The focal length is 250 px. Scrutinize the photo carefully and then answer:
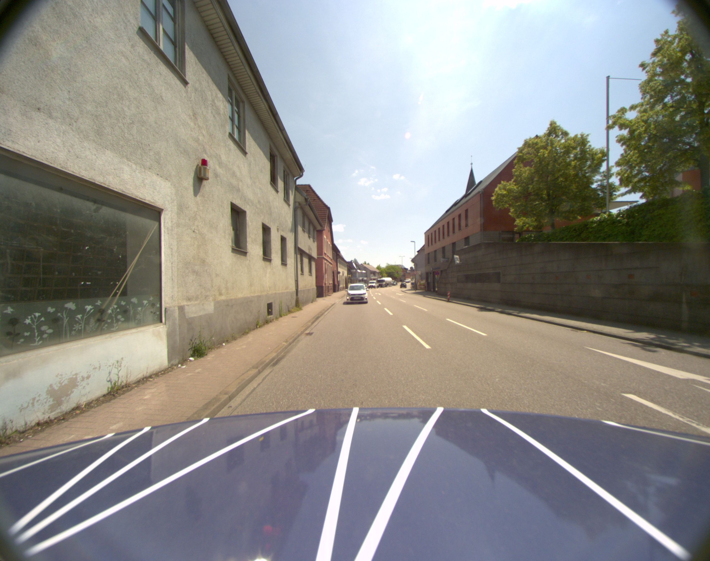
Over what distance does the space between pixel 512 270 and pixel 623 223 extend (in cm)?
484

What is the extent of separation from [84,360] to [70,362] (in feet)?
0.47

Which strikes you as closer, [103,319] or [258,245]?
[103,319]

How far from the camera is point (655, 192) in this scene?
10213mm

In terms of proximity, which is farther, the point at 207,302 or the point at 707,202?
the point at 707,202

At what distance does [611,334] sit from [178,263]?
11541mm

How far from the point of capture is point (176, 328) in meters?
4.30

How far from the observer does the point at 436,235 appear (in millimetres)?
35717

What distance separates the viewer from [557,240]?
14432mm

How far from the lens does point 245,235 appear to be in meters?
7.21

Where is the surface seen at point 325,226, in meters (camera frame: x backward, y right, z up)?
(-24.82, -3.06, 5.68)

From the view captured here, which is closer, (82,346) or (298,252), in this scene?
(82,346)

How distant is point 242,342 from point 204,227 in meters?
3.01

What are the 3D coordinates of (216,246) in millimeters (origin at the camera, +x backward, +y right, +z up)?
(-5697, -3190, 843)

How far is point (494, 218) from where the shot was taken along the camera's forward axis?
22.2 metres

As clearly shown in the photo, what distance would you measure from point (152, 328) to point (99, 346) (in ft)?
2.69

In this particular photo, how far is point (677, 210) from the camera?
28.8ft

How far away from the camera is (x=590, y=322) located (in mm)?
9485

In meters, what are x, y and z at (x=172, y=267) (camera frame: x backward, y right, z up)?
(-4.30, -3.17, 0.27)

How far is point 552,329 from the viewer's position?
8.86m

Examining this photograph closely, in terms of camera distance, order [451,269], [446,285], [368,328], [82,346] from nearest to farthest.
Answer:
1. [82,346]
2. [368,328]
3. [451,269]
4. [446,285]

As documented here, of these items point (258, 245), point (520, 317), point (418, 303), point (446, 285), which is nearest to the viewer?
point (258, 245)

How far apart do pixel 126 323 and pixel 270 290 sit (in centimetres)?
548
